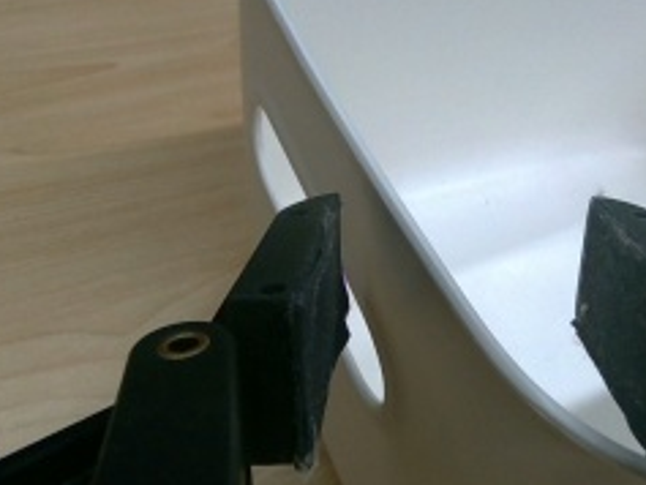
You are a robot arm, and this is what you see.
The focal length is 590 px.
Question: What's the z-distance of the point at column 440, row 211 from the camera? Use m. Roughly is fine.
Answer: 0.28 m

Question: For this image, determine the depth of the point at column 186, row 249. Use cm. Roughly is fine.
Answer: 26 cm

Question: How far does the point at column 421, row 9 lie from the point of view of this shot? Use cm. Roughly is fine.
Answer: 24 cm

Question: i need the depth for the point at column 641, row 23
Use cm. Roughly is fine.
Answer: 28 cm

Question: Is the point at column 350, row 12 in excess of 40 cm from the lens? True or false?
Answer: false

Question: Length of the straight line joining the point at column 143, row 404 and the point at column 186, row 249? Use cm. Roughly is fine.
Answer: 20 cm

